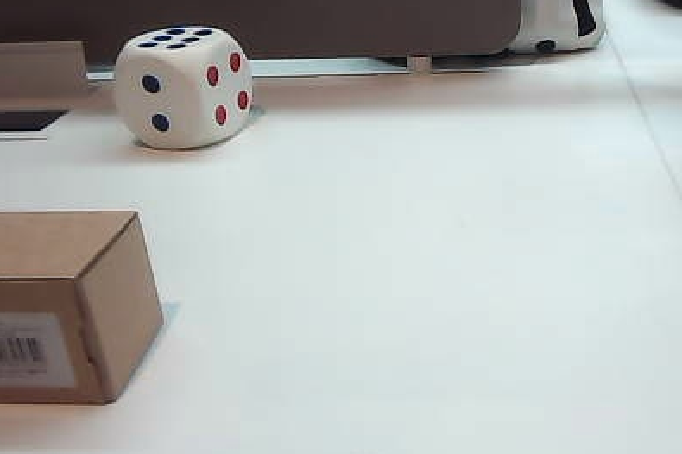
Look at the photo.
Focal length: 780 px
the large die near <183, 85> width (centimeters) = 10.7
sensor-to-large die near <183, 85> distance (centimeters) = 60.3
